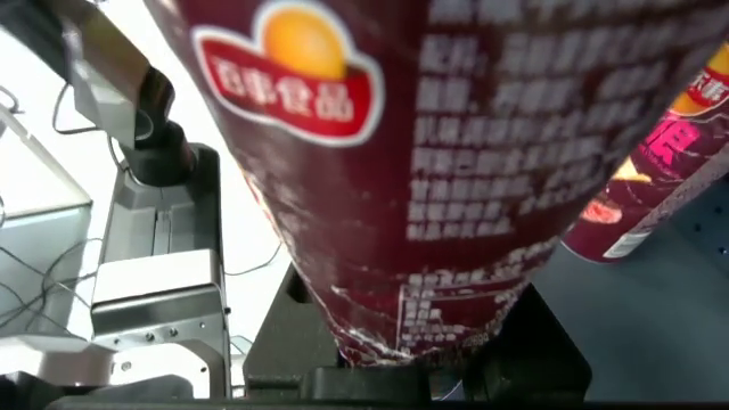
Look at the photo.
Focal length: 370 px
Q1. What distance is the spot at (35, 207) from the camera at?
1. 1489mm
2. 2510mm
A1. 1

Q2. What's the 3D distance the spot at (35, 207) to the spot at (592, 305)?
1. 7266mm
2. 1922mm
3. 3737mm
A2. 2

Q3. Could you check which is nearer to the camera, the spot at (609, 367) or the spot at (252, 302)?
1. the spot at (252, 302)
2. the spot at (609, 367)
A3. 2

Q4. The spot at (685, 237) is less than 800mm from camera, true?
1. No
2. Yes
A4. 2

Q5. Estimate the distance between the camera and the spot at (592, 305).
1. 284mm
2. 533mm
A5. 1

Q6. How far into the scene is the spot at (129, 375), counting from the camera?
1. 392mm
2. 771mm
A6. 1

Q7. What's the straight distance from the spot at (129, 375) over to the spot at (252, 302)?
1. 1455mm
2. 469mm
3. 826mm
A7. 3

